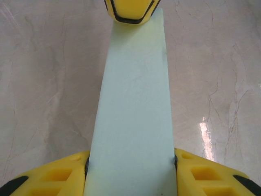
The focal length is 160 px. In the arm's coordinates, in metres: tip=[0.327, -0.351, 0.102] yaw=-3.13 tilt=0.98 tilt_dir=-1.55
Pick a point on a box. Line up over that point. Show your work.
Box: at (132, 102)
Spot straight below the gripper: (129, 159)
Gap right in the image ~ 0.001 m
Gap up in the image ~ 0.027 m
Image right, in the arm's axes = (cos(yaw), sin(yaw)) = (cos(-3.13), sin(-3.13)) = (-1.000, -0.012)
Image up, in the arm's axes = (-sin(yaw), cos(yaw)) = (0.012, -1.000)
Move = gap right * image right + gap up * image up = 0.001 * (-1.000, -0.012) + 0.027 * (0.012, -1.000) = (-0.001, -0.027) m
New position = tip + move = (0.327, -0.351) + (-0.001, -0.027) = (0.326, -0.378) m
Length of the move = sqrt((-0.001)**2 + (-0.027)**2) = 0.027 m
Already lined up (within 0.02 m)? 0.027 >= 0.02, so no
